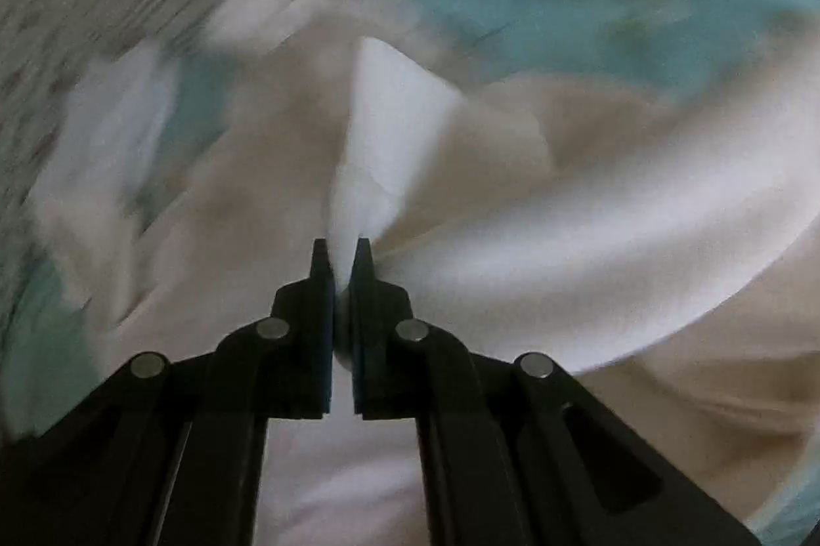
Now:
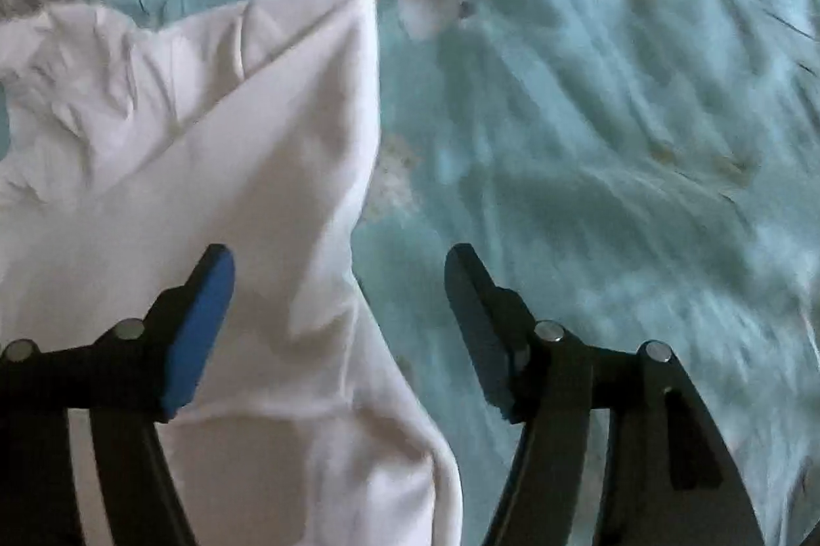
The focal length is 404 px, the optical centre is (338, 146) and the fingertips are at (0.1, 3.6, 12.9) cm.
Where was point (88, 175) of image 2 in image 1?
[325, 207]
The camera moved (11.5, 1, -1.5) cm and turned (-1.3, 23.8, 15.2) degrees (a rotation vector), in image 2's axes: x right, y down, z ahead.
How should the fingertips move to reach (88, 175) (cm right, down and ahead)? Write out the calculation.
Same point in image 1: (325, 207)
Lens distortion: too large to triangulate
Depth by eye ≈ 28.9 cm
Right of the camera ≈ -20.7 cm
Down from the camera ≈ 2.4 cm
Offset = (right, down, depth) − fingertips = (-20.7, 2.4, 28.9) − (0.1, 3.6, 12.9) = (-20.8, -1.2, 16.0) cm
If I closed now, would that point be between the fingertips? no
